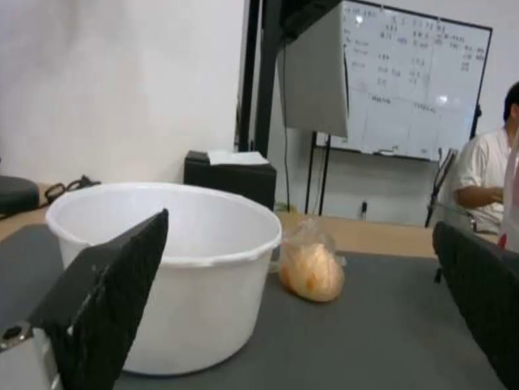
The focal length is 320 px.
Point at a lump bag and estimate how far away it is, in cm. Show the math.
Location: (312, 269)
Edge pixels: (285, 285), (333, 248)
Size in the image = √((333 − 285)² + (285 − 248)²) = 61 px
Physical size ≈ 8.1 cm
Distance from the camera = focal length × physical size / size in the image = 320 × 8.1 / 61 = 42.5 cm
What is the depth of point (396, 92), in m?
2.89
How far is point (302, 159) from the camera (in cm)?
305.1
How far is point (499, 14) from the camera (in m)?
2.91
